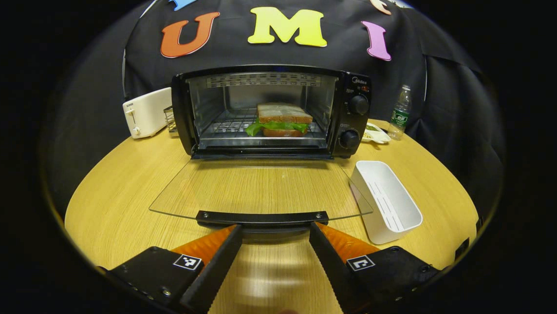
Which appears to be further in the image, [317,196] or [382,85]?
[382,85]

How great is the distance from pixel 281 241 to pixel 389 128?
53.3cm

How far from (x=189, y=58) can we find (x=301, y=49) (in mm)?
492

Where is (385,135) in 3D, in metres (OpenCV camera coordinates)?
(0.348, -0.082, 0.418)

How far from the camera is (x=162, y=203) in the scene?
0.199 metres

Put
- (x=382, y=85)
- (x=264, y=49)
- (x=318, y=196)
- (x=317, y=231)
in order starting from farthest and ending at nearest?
(x=382, y=85), (x=264, y=49), (x=318, y=196), (x=317, y=231)

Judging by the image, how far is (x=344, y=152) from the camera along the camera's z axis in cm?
28.9

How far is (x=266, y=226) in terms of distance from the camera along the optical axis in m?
0.148

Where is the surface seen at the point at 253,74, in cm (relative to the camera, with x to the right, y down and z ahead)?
(-3.9, -14.9, 21.3)

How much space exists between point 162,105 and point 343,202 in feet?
2.163

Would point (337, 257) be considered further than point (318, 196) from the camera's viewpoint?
No

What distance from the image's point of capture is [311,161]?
32.0 centimetres

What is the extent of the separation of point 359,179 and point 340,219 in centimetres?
7.3

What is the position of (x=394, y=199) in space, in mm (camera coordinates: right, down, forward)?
(180, 74, 184)

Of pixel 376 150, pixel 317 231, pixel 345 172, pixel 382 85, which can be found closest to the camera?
pixel 317 231

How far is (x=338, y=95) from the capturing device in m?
0.222

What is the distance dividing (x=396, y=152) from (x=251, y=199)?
417mm

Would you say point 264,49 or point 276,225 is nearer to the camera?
point 276,225

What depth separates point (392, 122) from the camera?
0.420 m

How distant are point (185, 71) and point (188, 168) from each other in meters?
0.561

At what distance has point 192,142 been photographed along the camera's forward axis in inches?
10.82

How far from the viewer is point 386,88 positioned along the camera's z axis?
0.604 meters

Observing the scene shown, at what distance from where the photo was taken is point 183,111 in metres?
0.232
